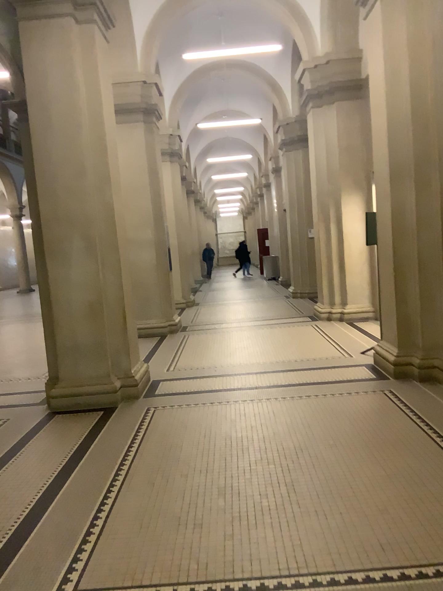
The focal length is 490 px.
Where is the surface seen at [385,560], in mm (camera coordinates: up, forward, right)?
(-1286, 2309, 780)

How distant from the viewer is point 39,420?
4660 millimetres

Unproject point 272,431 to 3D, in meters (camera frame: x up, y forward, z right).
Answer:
(-1.16, 3.97, 0.42)

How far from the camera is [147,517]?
2842mm

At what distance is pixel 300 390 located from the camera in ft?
16.3

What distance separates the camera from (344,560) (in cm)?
234

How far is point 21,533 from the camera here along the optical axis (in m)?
2.77

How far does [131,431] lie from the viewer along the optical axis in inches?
167

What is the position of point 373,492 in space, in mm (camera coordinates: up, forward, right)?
(-1217, 2932, 921)

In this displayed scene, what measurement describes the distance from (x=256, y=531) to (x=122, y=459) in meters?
1.41

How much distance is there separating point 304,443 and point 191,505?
1.12 metres

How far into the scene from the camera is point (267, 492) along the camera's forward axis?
3.02 m

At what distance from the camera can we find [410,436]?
3.66 meters

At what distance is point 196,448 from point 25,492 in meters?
1.24

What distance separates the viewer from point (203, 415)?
4.49m
